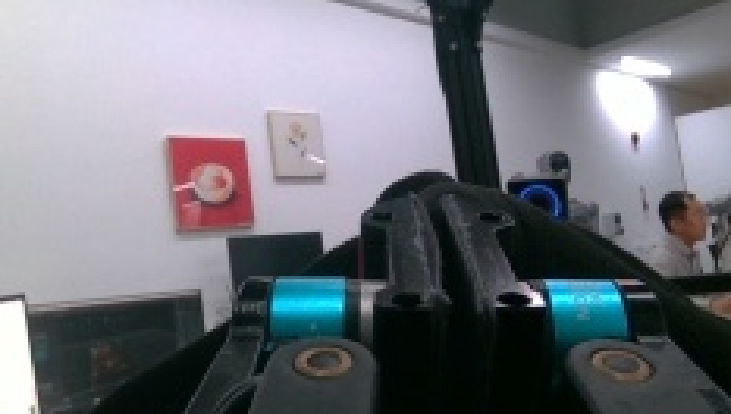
Which is closest to the camera between point (x=625, y=145) and point (x=36, y=123)? Point (x=36, y=123)
How far is point (x=92, y=136) from me, looking through this camera (feet)? 10.5 ft
Between point (x=36, y=123) and point (x=92, y=136), what's the distance (feet)? 0.8 ft
